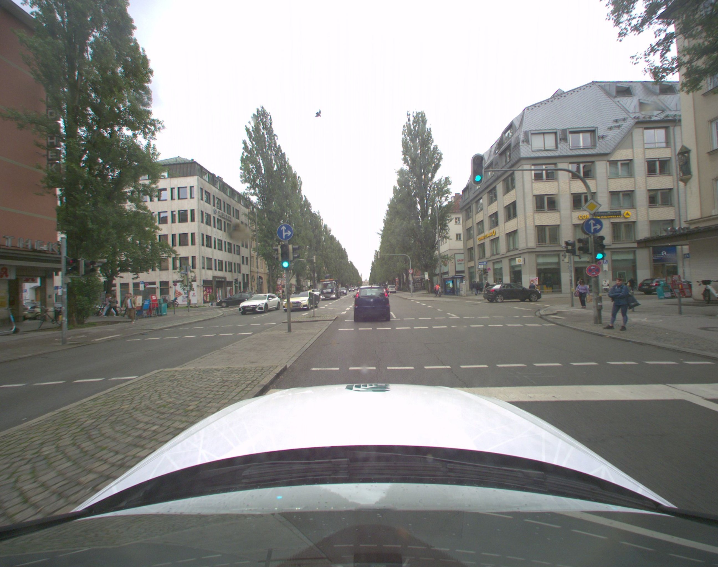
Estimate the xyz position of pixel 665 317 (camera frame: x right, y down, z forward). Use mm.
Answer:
(11135, 1314, 9922)

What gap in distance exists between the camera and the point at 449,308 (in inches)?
734

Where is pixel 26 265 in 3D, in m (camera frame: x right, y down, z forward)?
(-19.17, -0.89, 15.23)

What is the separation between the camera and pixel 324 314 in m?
16.4

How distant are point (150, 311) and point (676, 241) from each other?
107 ft

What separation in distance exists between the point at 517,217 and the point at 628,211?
1095 cm

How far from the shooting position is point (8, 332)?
40.2 ft

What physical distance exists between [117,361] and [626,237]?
136 feet

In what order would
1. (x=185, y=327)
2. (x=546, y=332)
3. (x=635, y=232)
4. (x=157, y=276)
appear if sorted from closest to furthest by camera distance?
1. (x=546, y=332)
2. (x=185, y=327)
3. (x=635, y=232)
4. (x=157, y=276)

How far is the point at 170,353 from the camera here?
7.16 metres

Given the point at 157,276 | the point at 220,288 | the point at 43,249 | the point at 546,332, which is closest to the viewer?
the point at 546,332

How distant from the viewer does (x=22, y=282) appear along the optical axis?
17.6m

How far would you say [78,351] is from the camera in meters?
8.49

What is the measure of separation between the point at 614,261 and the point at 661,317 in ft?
82.5

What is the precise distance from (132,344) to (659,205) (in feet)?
150

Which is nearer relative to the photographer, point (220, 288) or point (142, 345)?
point (142, 345)

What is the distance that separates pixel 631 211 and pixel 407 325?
33.8 metres

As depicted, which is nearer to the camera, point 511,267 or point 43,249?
point 43,249

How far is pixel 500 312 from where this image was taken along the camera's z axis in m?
14.9

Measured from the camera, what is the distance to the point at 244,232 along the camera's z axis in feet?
171

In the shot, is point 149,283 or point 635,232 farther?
point 149,283

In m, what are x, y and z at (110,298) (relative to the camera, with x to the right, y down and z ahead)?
(-18.73, 1.20, 19.89)

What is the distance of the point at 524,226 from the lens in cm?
2940
